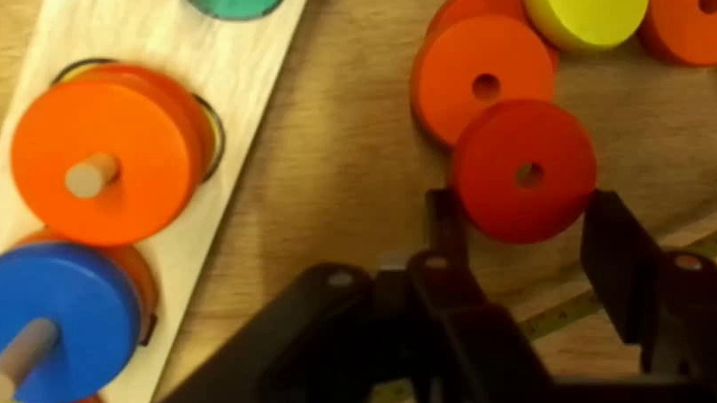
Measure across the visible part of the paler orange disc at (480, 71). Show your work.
Real size: about 3.7 cm
Endpoints: (412, 103), (543, 43)
Apparent size = sqrt((543 - 412)^2 + (103 - 43)^2) = 144 px
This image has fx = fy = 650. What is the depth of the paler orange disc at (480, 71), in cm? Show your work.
Depth = focal length * real size / apparent size = 650 * 3.7 / 144 = 16.7 cm
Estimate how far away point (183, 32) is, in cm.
15.0
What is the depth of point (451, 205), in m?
0.155
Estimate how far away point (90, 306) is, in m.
0.141
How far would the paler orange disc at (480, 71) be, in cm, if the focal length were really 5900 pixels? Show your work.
Depth = focal length * real size / apparent size = 5900 * 3.7 / 144 = 151.6 cm
